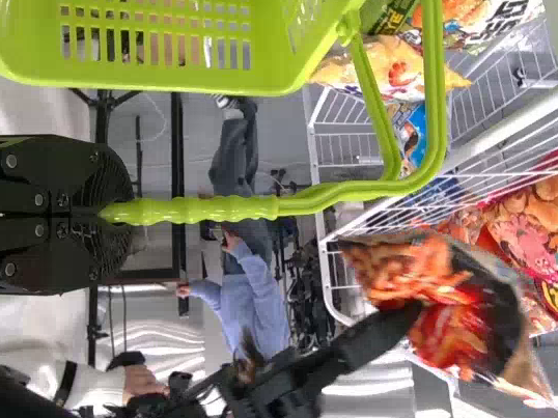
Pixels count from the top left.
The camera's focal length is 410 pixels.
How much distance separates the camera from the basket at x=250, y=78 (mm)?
Roughly 343 mm
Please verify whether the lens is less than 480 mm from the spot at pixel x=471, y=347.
Yes
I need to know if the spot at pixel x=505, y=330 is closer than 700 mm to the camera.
Yes
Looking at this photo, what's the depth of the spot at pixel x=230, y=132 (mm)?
Roughly 1880 mm
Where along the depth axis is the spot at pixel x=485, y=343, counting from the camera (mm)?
Roughly 309 mm
